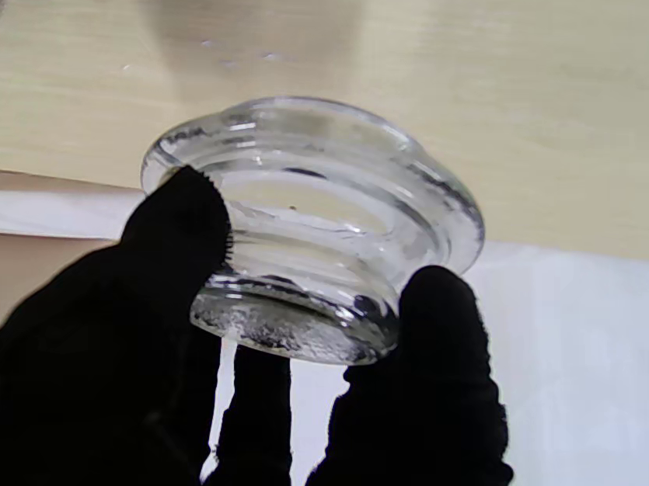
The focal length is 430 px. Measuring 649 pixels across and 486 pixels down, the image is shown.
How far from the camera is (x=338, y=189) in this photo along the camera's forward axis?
0.099 metres

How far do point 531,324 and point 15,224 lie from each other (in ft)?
1.749

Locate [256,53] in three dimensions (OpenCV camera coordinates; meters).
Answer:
(-0.040, -0.108, 0.245)

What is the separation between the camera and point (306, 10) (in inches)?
8.62

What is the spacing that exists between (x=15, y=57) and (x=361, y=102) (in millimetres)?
233

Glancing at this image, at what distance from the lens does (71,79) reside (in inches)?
10.92

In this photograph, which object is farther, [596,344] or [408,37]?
[596,344]

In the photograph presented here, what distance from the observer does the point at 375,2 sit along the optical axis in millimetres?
217

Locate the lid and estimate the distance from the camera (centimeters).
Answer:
[309, 217], 9.6 centimeters

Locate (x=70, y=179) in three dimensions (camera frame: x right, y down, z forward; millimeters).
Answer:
(-276, -70, 426)

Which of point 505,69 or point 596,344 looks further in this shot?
point 596,344

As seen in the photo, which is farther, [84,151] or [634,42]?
[84,151]

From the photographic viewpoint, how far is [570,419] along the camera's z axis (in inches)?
15.98

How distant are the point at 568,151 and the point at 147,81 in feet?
0.945

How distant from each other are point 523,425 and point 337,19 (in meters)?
0.361

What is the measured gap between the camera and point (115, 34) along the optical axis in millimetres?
236

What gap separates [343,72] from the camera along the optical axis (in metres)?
0.258

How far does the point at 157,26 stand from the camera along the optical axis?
0.229 metres

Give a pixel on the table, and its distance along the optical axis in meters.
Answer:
(580, 119), 0.293 meters
